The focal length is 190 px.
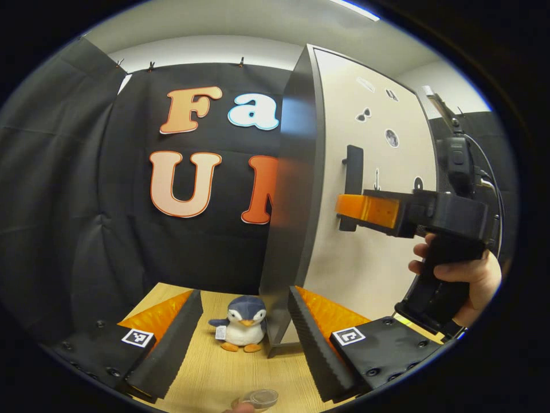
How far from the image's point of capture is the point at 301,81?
1.161ft

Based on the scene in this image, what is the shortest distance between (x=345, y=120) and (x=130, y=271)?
108.1cm

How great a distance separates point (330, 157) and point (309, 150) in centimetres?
4.9

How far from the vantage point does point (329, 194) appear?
0.280 metres

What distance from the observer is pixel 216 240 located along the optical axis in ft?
2.375

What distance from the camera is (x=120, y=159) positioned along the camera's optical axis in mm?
608

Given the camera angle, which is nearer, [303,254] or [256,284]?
[303,254]

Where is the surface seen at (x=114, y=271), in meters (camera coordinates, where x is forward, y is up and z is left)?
(0.584, -0.369, 0.769)

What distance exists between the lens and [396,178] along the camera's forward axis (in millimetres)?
305

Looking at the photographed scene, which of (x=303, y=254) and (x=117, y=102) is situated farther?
(x=117, y=102)

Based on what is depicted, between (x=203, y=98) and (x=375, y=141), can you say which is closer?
(x=375, y=141)

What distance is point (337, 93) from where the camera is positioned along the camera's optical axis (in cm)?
27.4

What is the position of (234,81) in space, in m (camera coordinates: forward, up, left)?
(0.740, 0.758, 0.174)

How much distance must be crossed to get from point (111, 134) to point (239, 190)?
73.8 centimetres

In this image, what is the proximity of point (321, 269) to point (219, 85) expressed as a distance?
100.2cm

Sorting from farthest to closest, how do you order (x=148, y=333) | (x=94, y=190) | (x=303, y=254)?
(x=94, y=190) → (x=303, y=254) → (x=148, y=333)

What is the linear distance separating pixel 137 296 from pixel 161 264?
323mm

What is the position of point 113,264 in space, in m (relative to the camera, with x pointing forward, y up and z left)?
(0.587, -0.329, 0.766)

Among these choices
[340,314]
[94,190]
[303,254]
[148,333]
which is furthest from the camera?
[94,190]

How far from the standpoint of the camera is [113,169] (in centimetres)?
58.8

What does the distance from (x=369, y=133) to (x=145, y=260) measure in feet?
3.336

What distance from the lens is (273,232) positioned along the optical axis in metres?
0.544

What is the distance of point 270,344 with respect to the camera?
31.6 centimetres
